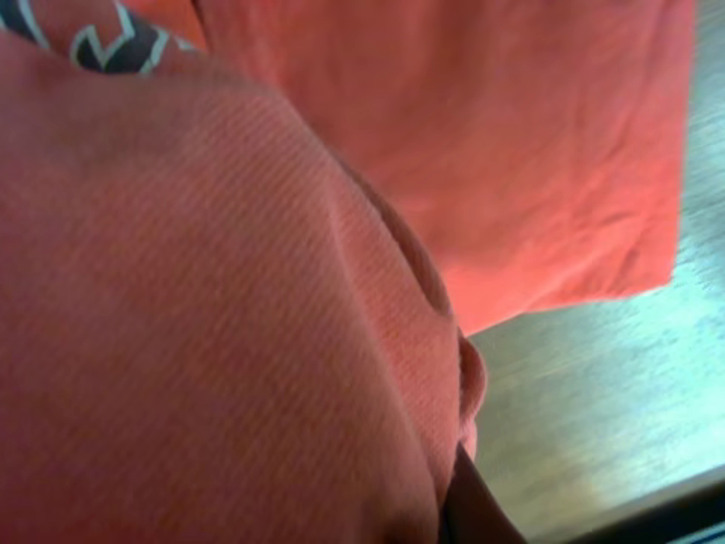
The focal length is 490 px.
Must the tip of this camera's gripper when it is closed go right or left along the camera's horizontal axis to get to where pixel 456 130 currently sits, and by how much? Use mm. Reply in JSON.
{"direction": "right", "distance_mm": 34}

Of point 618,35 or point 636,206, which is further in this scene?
point 636,206

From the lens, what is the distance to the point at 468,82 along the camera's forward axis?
19.7 centimetres

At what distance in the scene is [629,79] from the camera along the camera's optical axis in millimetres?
200

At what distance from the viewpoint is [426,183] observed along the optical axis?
213mm

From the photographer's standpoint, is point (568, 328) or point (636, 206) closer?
point (636, 206)

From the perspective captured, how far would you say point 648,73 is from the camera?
7.84 inches

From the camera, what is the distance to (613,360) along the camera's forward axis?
0.854 ft

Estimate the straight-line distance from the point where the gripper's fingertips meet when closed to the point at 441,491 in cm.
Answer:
2.9

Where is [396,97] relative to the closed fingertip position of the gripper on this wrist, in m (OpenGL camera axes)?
(0.008, 0.105, -0.103)

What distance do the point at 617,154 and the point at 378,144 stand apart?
0.108 metres

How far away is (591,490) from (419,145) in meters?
0.247

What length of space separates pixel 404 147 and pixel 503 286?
82 mm

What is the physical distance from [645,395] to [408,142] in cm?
20.3

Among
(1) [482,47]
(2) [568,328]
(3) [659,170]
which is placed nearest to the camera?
(1) [482,47]

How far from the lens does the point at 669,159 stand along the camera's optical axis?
0.213 meters

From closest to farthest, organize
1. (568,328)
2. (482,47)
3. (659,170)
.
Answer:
1. (482,47)
2. (659,170)
3. (568,328)

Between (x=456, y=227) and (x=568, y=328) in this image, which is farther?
(x=568, y=328)

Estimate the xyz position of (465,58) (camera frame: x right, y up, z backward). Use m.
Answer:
(0.041, 0.085, -0.193)

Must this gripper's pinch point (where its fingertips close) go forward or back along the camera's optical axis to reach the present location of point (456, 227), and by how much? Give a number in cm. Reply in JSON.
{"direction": "forward", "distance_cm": 12.6}

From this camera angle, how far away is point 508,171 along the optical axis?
0.214 meters

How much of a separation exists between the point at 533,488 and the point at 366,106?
0.814ft

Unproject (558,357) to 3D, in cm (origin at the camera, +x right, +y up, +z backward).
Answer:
(10.6, -4.6, -25.8)

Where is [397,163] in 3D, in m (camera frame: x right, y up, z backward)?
(0.015, 0.046, -0.208)

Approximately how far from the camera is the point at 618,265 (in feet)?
0.755

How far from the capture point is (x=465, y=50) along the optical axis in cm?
19.2

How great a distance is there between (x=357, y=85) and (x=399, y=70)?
0.059 ft
